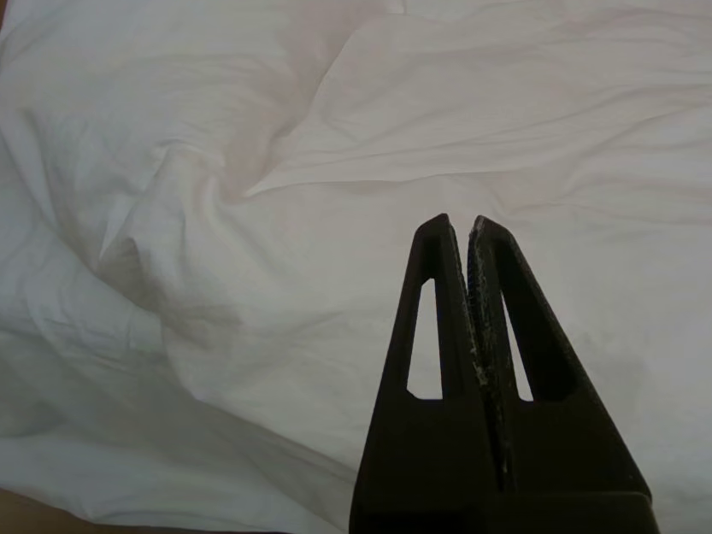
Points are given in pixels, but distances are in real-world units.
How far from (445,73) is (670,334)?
37.0 cm

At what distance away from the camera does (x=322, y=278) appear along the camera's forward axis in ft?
1.193

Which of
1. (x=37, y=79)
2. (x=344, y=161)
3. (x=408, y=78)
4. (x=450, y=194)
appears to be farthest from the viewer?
(x=408, y=78)

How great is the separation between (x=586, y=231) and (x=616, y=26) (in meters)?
0.449

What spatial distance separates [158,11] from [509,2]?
45.3cm

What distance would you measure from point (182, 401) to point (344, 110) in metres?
0.302

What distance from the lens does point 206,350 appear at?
360 mm

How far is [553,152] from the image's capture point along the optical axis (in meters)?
0.478

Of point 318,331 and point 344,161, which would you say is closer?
point 318,331

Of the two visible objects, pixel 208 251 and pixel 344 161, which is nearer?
pixel 208 251

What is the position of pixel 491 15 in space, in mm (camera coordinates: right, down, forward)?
(179, -334, 710)

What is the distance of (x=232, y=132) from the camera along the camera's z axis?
0.448 meters

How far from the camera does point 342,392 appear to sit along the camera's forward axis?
1.154ft

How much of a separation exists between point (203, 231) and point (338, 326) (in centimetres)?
10.3

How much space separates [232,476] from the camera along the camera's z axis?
0.576 m

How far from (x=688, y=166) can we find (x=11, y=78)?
1.975 ft

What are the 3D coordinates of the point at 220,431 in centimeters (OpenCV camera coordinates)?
(-12.0, 14.9, 52.0)

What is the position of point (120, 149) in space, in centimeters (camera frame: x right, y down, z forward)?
(-16.9, -8.6, 42.2)

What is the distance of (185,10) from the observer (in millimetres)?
584

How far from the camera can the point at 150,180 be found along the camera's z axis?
0.401m

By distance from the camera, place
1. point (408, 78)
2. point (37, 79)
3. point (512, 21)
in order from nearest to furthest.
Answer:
point (37, 79) → point (408, 78) → point (512, 21)

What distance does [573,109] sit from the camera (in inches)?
21.03
